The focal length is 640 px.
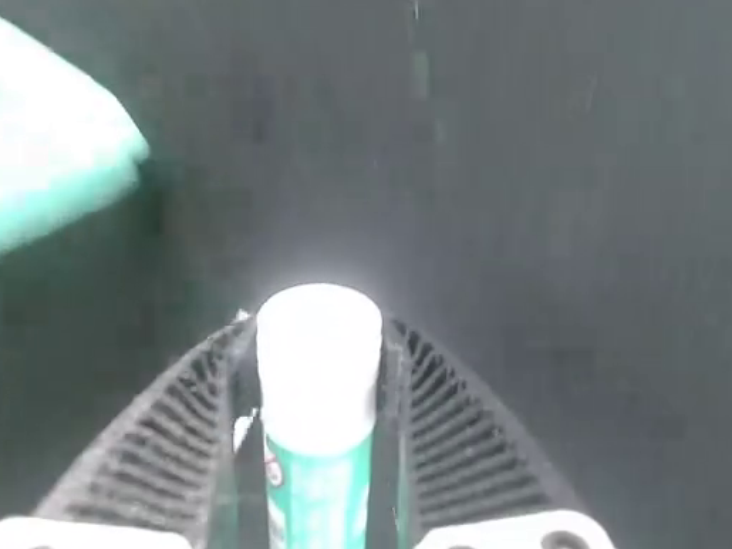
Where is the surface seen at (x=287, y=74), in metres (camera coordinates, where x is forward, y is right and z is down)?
(0.267, -0.033, -0.084)

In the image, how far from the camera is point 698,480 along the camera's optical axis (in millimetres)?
284

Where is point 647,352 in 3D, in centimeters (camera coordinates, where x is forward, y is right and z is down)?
(28.5, 12.2, 3.4)

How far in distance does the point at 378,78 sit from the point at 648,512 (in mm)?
216

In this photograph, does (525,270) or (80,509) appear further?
(525,270)

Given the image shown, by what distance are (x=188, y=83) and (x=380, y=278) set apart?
112 mm

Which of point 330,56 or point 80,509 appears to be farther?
point 330,56

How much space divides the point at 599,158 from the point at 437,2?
0.328 ft

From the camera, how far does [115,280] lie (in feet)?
0.818

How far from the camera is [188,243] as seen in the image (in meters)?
0.255

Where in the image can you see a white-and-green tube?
(319, 400)

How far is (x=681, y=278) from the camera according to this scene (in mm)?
291

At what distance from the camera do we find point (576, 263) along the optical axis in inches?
11.13

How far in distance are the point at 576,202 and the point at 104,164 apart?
19.7 cm

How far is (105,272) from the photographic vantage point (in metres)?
0.249

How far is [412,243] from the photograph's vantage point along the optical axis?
0.271 m

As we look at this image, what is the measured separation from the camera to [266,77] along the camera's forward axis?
0.266m
